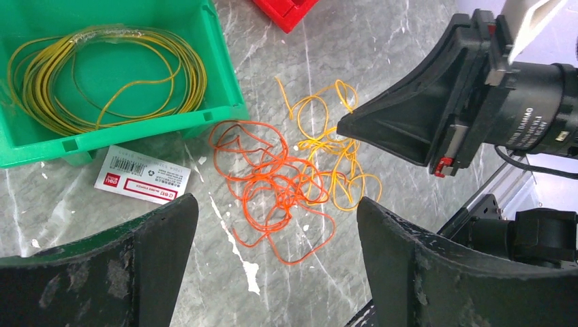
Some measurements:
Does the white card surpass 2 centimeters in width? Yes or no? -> Yes
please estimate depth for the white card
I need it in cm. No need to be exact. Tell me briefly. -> Its depth is about 25 centimeters.
